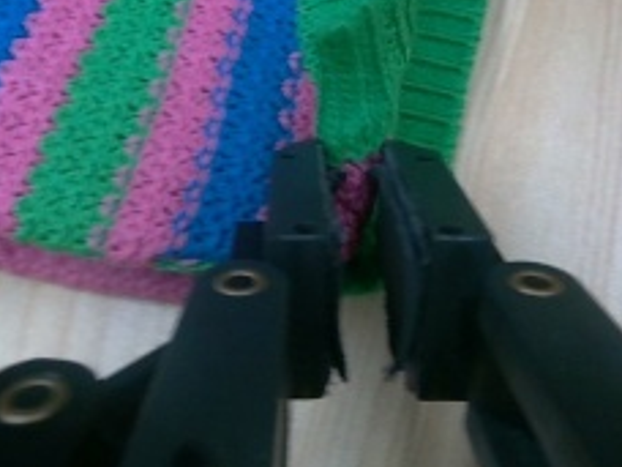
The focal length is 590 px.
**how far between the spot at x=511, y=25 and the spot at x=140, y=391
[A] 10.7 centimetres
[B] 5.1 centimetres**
[A] 10.7 centimetres

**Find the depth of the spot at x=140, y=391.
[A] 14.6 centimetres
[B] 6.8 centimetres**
[B] 6.8 centimetres

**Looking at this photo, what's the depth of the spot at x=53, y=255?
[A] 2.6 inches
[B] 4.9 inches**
[B] 4.9 inches

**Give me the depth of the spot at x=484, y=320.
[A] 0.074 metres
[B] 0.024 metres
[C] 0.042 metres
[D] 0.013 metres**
[A] 0.074 metres

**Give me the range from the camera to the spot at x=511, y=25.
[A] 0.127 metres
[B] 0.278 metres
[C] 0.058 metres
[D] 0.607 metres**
[A] 0.127 metres

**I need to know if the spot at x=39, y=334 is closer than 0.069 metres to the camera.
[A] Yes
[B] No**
[B] No

